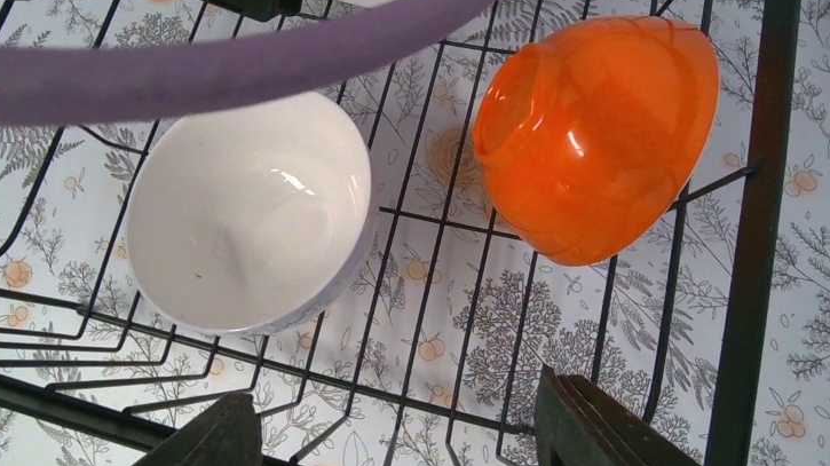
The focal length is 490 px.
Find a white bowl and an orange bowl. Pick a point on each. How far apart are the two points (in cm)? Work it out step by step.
White bowl: at (252, 208), depth ≈ 26.5 cm
Orange bowl: at (595, 113), depth ≈ 18.7 cm
Offset across the image ≈ 15.5 cm
Depth offset = 26.5 - 18.7 = 7.8 cm
Distance = √(offset across the image² + depth offset²) = √(15.5² + 7.8²) = 17.4 cm
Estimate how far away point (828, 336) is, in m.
0.270
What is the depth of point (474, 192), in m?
0.302
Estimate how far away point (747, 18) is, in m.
0.319
